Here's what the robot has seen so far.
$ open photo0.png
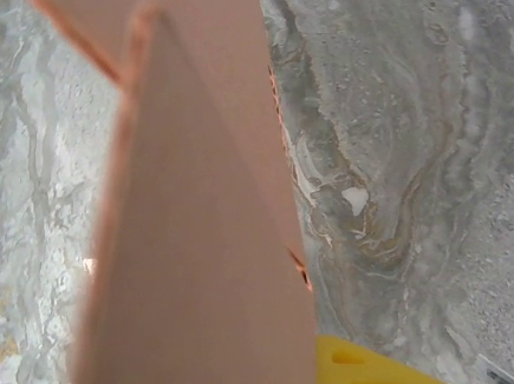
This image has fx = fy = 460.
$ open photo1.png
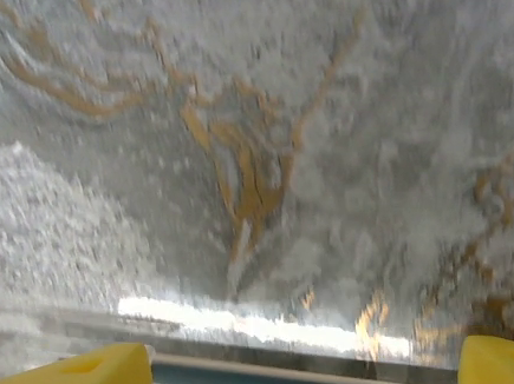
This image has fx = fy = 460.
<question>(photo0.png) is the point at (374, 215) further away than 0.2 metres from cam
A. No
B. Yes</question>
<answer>B. Yes</answer>
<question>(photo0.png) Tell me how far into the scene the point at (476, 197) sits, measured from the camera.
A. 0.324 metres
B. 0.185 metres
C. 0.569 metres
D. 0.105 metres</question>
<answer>A. 0.324 metres</answer>
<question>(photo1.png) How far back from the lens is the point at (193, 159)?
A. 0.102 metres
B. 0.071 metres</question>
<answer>A. 0.102 metres</answer>
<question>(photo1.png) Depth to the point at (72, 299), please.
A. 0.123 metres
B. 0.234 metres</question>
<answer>A. 0.123 metres</answer>
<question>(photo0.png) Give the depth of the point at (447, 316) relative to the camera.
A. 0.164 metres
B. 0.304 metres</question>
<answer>B. 0.304 metres</answer>
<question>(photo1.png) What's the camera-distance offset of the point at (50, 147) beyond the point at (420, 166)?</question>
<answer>0.026 metres</answer>
